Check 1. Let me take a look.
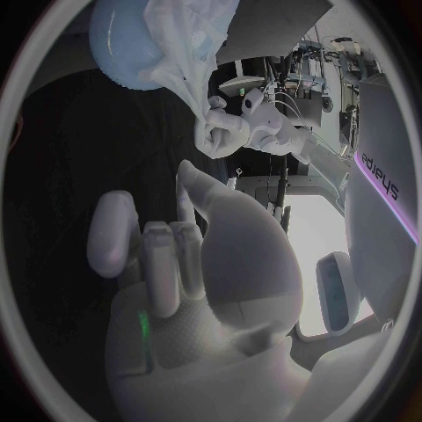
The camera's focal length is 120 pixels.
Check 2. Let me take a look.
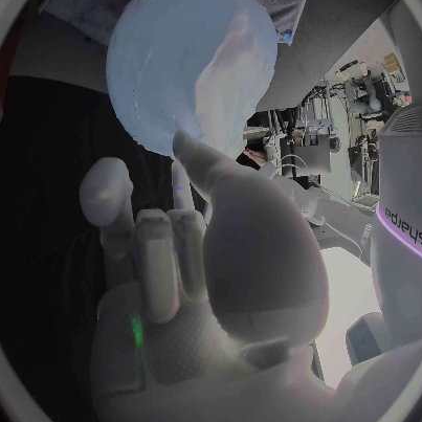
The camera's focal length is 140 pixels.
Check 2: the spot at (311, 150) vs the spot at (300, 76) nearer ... the spot at (300, 76)
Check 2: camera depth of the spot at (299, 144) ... 1212 mm
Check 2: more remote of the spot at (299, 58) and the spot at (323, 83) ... the spot at (323, 83)
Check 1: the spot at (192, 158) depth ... 1166 mm
